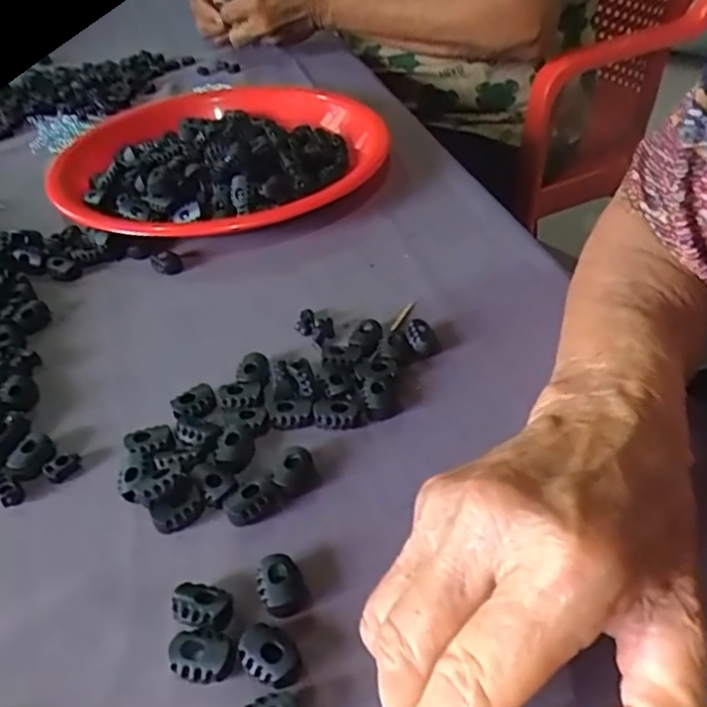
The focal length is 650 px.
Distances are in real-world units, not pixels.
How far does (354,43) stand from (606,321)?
62.2cm

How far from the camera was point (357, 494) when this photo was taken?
0.284 m

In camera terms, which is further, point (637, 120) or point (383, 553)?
point (637, 120)

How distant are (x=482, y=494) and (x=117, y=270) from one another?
33.0 cm

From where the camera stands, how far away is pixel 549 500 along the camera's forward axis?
168mm

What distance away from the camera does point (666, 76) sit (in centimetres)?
86.3

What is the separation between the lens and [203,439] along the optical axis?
0.981ft

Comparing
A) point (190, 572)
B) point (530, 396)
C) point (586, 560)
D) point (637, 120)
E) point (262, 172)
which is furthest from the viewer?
point (637, 120)

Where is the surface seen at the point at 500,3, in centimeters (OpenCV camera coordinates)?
(14.2, -33.9, 62.7)

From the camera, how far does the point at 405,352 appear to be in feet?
1.107

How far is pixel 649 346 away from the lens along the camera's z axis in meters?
0.239

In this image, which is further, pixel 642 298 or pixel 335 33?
pixel 335 33

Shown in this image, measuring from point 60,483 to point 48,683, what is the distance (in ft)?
0.301

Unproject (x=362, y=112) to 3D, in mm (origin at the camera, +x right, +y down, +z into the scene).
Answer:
(7, -191, 513)

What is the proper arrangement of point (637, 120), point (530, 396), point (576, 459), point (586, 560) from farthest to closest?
point (637, 120) → point (530, 396) → point (576, 459) → point (586, 560)

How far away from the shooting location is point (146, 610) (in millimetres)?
249

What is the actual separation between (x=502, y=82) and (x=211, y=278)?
1.591ft

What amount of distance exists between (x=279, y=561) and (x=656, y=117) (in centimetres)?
88.0

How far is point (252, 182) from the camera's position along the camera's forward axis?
0.435m

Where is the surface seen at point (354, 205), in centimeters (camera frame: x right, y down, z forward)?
(0.1, -10.5, 46.2)

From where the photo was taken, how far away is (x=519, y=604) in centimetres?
15.6

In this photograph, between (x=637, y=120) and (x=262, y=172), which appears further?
(x=637, y=120)

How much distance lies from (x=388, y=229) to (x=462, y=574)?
311 mm
